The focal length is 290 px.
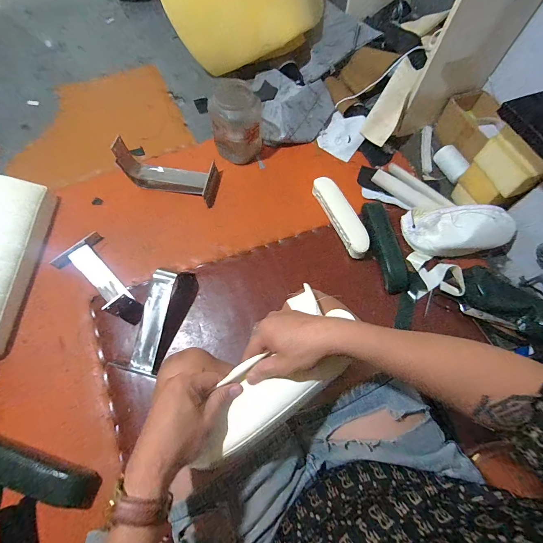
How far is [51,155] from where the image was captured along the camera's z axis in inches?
39.21

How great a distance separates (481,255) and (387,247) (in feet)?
1.120

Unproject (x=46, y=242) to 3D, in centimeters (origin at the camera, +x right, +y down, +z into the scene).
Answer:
(-66.3, -8.8, 84.9)

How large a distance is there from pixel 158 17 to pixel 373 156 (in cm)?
124.4

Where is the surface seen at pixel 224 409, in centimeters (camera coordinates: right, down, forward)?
(-5.9, 17.4, 37.0)

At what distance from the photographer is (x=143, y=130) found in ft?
3.514

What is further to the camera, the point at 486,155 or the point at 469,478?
the point at 486,155

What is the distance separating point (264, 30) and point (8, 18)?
50.18 inches

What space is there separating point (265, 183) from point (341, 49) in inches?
23.86

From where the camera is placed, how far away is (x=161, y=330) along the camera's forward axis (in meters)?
0.737

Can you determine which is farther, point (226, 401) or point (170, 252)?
point (170, 252)

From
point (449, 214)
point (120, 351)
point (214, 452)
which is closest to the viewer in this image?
point (214, 452)

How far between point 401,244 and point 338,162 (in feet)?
1.192

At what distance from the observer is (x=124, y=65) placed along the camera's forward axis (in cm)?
122.4

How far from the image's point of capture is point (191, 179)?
3.010ft

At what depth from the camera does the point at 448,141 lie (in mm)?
988

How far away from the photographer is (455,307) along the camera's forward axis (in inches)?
31.79

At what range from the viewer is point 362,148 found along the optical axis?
3.380 feet

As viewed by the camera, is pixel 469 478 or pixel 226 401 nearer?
pixel 226 401

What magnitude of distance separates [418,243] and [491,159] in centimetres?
28.8

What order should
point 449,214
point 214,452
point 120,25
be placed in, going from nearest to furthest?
1. point 214,452
2. point 449,214
3. point 120,25

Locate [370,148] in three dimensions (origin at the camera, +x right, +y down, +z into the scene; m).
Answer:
(0.364, -0.452, 1.025)

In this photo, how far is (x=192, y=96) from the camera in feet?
3.734
